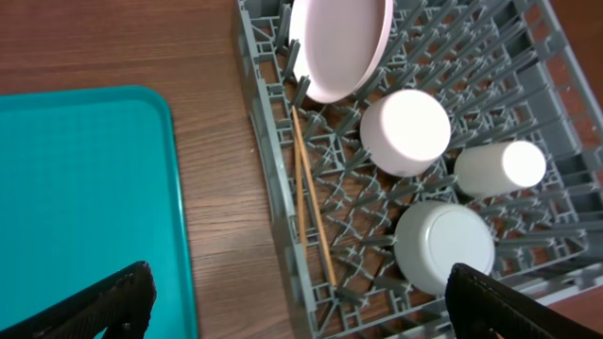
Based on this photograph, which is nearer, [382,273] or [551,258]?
[382,273]

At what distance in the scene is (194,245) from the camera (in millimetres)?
387

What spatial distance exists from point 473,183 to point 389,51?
22.1 cm

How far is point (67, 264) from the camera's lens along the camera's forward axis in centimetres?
35.1

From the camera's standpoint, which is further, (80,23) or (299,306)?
(80,23)

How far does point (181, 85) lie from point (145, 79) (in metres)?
0.050

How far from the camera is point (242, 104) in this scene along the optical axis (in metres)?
0.446

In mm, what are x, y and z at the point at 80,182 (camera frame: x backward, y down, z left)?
(-376, 16, 274)

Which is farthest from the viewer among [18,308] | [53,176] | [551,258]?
[551,258]

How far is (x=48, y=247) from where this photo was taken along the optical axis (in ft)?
1.154

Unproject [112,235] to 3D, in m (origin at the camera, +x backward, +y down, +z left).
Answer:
(-0.368, 0.080, 0.229)

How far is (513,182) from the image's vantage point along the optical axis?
1.178 ft

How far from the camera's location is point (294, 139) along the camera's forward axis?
421mm

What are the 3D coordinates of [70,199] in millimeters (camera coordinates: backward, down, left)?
(-369, 37, 282)

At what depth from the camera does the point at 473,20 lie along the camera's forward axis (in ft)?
1.810

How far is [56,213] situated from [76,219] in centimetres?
2.4

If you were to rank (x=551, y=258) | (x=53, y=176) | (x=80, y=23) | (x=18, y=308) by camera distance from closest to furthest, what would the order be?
(x=18, y=308)
(x=53, y=176)
(x=80, y=23)
(x=551, y=258)

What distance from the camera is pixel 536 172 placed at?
0.360 meters

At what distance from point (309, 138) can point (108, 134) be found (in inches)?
10.46

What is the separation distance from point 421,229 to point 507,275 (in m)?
0.208

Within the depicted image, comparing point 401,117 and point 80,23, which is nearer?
point 401,117

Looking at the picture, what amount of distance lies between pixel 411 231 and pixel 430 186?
87 mm

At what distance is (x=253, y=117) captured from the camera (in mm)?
410
